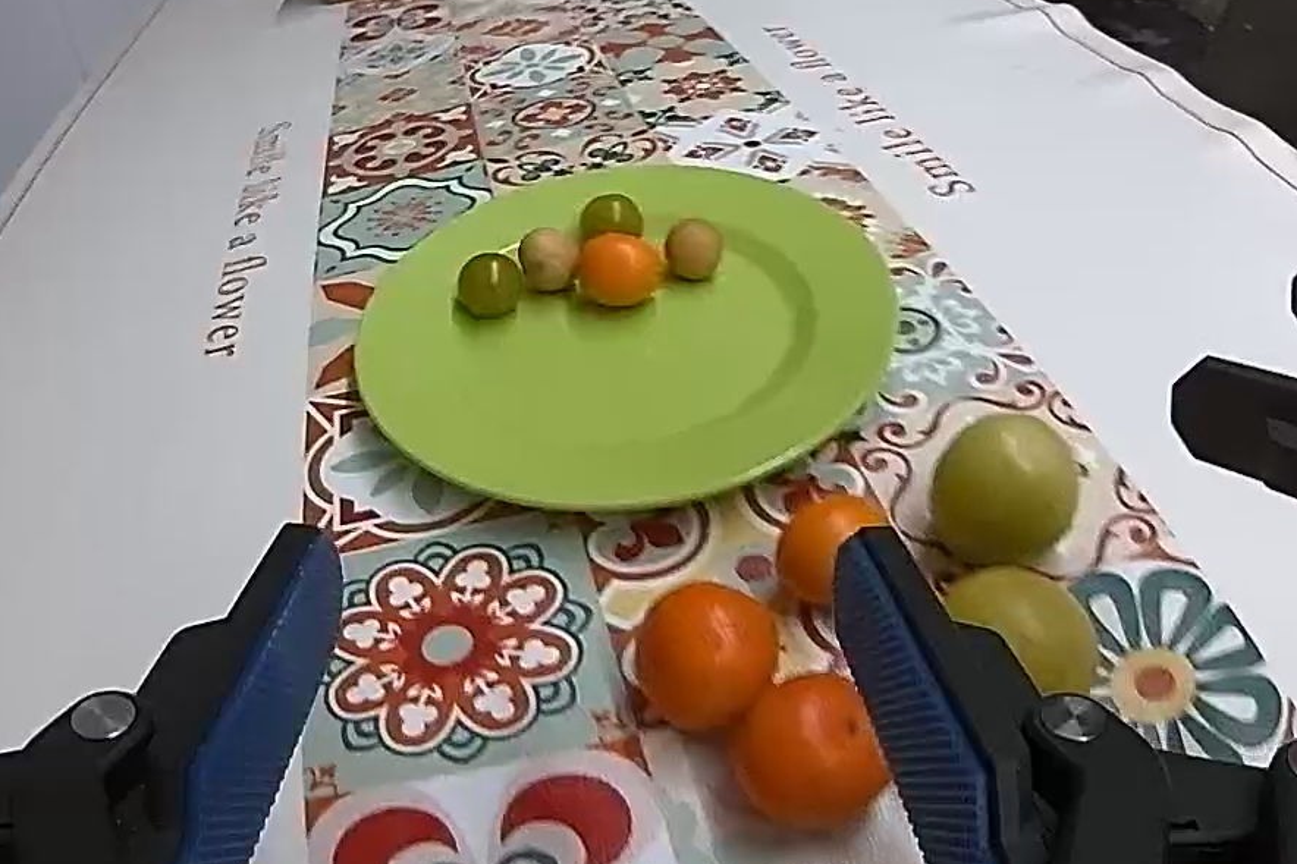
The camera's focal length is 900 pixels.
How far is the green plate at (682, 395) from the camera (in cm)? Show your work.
Actual span ≈ 21.1 cm
Edge pixels: (360, 388), (890, 288)
Span in the image = √((890 − 360)² + (388 − 288)²) = 539 px
Depth = focal length × actual span / span in the image = 900 × 21.1 / 539 = 35.2 cm
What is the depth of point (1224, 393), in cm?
12.1
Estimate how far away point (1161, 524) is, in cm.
25.8
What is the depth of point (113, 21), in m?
1.760
